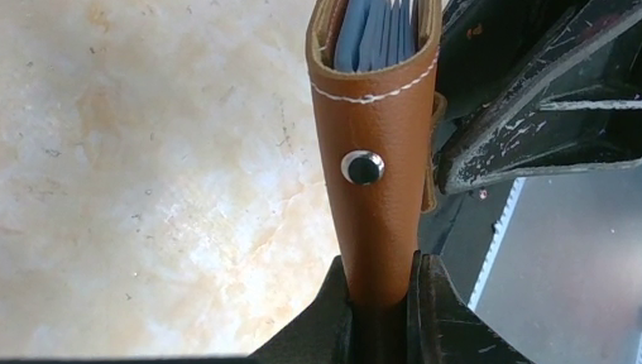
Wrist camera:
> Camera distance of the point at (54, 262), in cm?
Around 26.0cm.
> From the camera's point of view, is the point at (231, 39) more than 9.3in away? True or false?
True
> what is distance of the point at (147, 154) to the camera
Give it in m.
0.292m.
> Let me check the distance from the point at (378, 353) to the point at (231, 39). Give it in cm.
25.8cm or so.
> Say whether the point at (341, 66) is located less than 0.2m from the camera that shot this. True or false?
True
